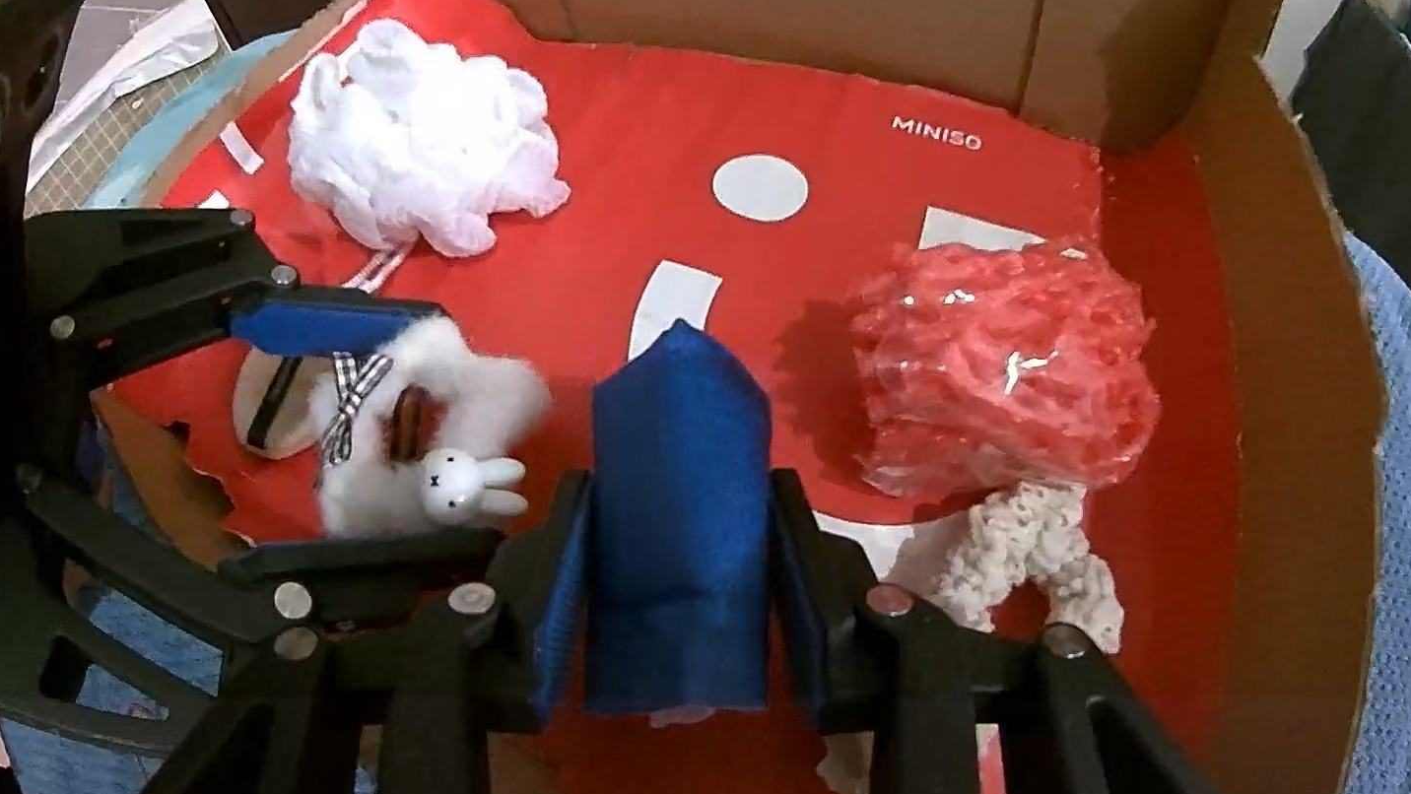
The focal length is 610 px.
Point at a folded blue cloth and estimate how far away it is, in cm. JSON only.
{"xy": [675, 487], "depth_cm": 10.1}
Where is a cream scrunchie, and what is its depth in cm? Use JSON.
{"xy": [1028, 548], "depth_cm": 9.9}
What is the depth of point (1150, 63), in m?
0.149
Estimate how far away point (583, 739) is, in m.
0.105
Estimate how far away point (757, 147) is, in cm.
20.6
